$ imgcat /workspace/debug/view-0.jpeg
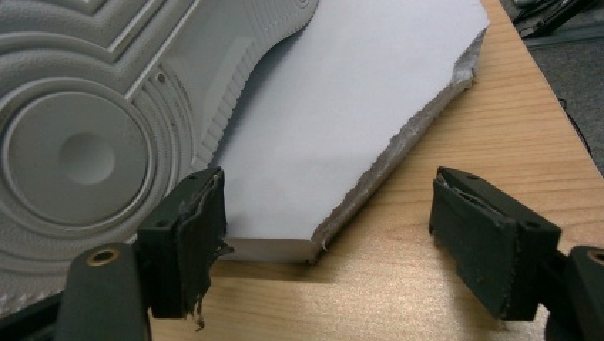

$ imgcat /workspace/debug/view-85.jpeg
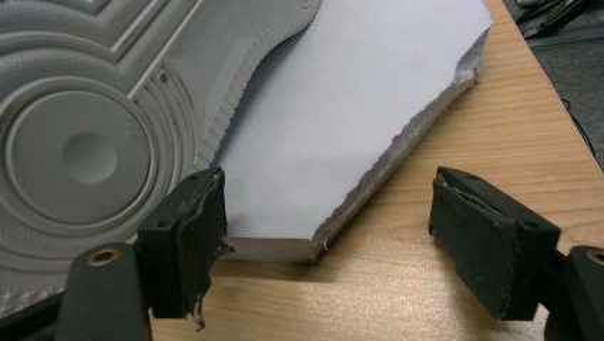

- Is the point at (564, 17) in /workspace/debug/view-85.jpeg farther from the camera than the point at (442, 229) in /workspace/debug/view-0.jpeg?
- yes
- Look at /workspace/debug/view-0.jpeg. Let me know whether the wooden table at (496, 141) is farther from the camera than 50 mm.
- yes
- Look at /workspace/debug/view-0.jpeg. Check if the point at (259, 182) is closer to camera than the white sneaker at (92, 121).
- no
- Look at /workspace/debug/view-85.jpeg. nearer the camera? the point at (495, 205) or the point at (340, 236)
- the point at (495, 205)
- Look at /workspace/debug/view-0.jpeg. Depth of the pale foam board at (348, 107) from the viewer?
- 131 mm
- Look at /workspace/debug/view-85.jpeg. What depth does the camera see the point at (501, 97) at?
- 135 mm
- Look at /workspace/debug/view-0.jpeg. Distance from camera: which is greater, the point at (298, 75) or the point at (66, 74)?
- the point at (298, 75)
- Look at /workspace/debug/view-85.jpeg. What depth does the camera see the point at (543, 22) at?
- 1096 mm
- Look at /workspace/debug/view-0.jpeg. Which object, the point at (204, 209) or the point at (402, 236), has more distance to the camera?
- the point at (402, 236)
